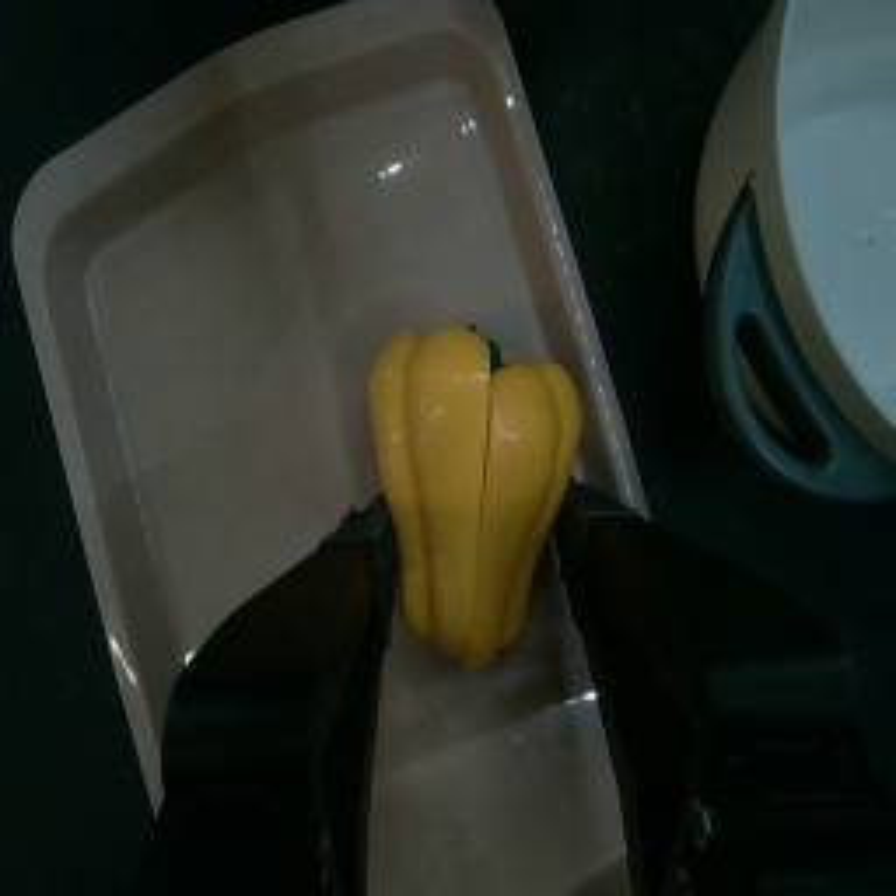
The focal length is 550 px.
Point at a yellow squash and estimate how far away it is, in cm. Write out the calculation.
Pixel: (474, 474)
Endpoints: (380, 470), (550, 524)
Apparent span = √((550 − 380)² + (524 − 470)²) = 178 px
Actual span ≈ 3.9 cm
Depth = focal length × actual span / apparent span = 550 × 3.9 / 178 = 12.1 cm
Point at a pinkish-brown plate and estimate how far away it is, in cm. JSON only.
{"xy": [211, 320], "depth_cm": 16.1}
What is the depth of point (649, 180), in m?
0.165
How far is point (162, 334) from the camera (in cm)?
16.2
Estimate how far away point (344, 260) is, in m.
0.161
